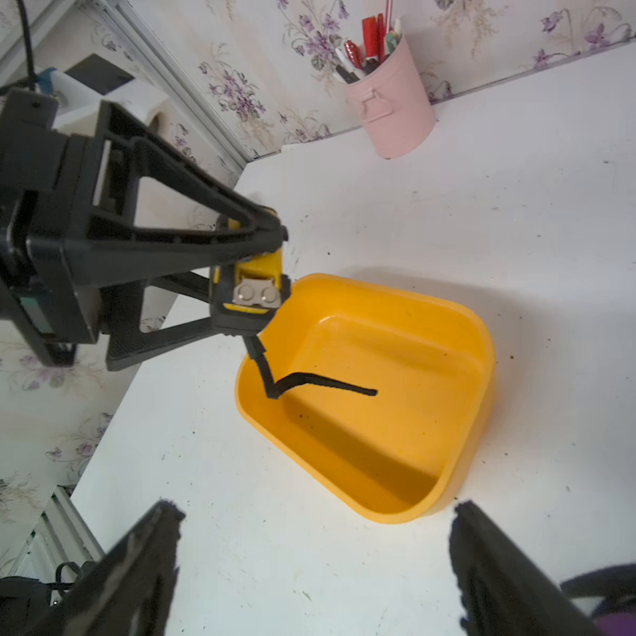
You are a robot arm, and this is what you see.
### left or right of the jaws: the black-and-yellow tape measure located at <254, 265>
Left

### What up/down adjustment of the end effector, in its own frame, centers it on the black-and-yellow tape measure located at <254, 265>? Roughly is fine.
Up by 0.03 m

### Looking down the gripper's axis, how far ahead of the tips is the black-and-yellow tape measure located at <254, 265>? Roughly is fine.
0.10 m

